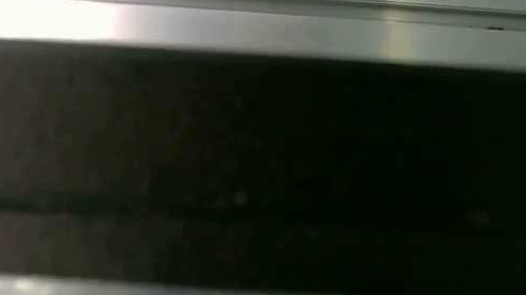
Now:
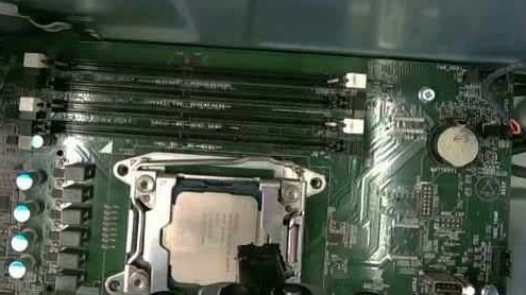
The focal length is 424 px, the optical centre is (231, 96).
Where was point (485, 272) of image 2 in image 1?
out of view
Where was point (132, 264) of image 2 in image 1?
out of view
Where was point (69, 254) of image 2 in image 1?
out of view
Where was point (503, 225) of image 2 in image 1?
out of view
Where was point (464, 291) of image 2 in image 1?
out of view
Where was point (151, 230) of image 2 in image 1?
out of view
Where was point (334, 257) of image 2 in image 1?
out of view
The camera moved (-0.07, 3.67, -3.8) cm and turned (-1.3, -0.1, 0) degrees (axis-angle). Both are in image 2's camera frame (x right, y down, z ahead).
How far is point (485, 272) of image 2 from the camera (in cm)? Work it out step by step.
In image 1: out of view, so can't triangulate
Depth ≈ 20.3 cm
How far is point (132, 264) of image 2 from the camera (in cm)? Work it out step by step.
In image 1: out of view, so can't triangulate
Depth ≈ 19.9 cm
